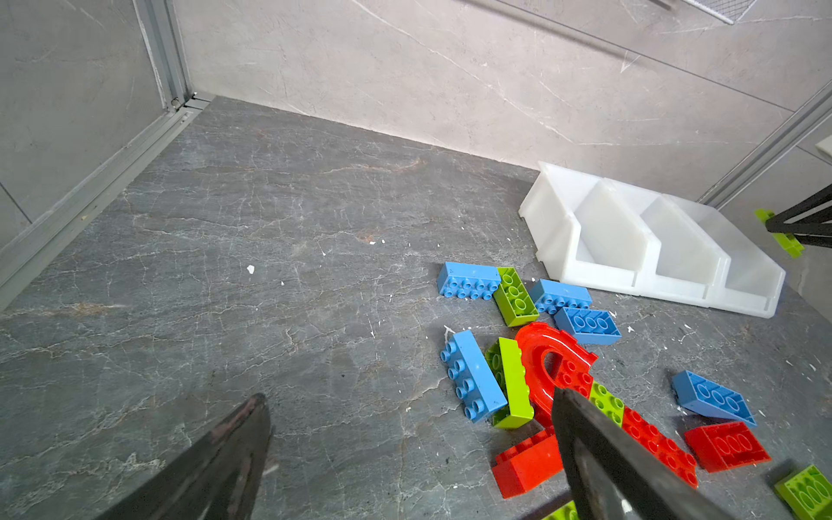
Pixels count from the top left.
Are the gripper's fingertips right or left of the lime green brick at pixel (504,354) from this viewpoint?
left
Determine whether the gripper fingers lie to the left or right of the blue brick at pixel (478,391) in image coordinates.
left
